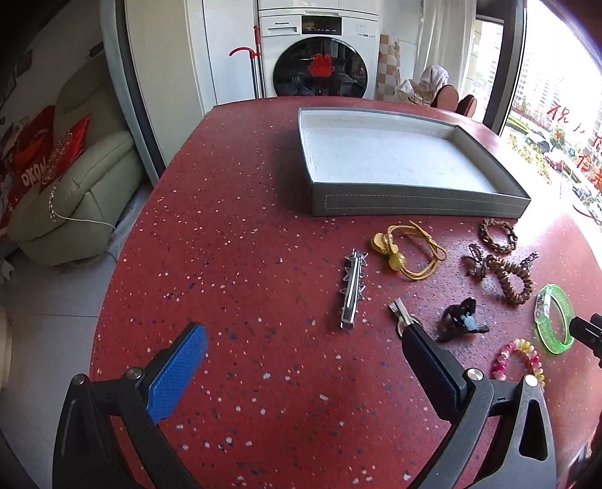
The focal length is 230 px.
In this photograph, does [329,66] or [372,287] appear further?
[329,66]

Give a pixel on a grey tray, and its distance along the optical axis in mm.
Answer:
(414, 198), 186 mm

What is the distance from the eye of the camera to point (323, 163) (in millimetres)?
254

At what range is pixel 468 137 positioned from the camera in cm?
28.3

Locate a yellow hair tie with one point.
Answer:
[408, 250]

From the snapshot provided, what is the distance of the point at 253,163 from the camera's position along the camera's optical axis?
26.4 cm

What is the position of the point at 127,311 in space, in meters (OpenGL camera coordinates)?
(-0.148, -0.045, -0.150)

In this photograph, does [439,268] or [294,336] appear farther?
[439,268]

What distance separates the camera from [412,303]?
0.152m

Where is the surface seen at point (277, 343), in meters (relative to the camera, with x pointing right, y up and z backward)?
(-0.017, -0.055, -0.139)

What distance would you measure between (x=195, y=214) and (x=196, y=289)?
0.288 ft

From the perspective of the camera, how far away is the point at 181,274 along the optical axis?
17.3cm

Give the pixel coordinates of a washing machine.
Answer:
[320, 56]

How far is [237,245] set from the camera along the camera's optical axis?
187 millimetres

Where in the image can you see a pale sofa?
(68,196)

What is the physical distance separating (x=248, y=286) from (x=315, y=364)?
0.073 m

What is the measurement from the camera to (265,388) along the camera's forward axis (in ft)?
0.400

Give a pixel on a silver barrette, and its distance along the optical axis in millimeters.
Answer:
(352, 288), 153 millimeters

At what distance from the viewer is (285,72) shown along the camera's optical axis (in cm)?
88.9

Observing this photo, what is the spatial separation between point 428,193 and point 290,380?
0.608ft

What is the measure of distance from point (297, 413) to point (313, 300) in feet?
0.247

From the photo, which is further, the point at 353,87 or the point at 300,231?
the point at 353,87
